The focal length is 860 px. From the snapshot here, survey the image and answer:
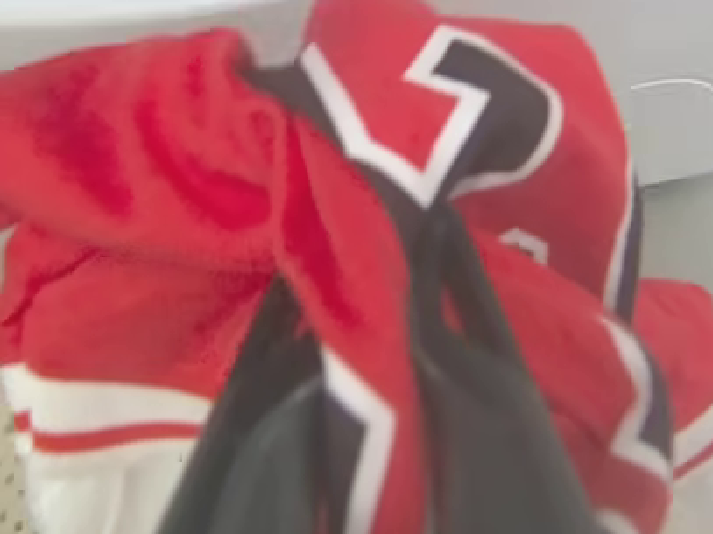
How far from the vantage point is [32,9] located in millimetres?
255

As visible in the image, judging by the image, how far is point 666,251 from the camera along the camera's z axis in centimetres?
49.6

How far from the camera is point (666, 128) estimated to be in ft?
1.380

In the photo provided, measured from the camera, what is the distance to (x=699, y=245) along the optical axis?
0.498 m
